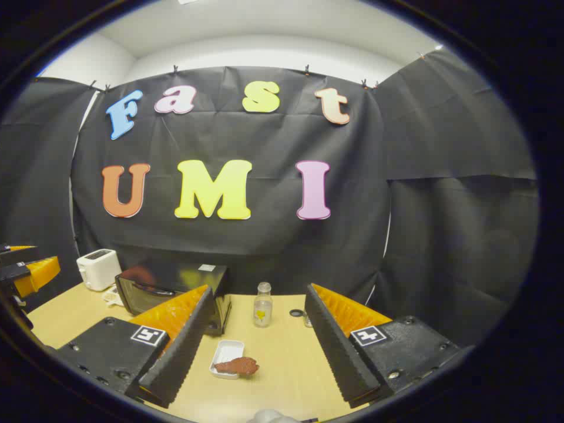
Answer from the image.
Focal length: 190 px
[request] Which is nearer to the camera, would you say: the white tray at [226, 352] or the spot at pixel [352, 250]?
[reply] the white tray at [226, 352]
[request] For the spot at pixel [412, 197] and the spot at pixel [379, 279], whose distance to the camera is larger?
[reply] the spot at pixel [379, 279]
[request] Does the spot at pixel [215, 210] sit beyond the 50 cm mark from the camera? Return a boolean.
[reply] true
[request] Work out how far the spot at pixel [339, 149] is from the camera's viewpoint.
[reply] about 86 cm
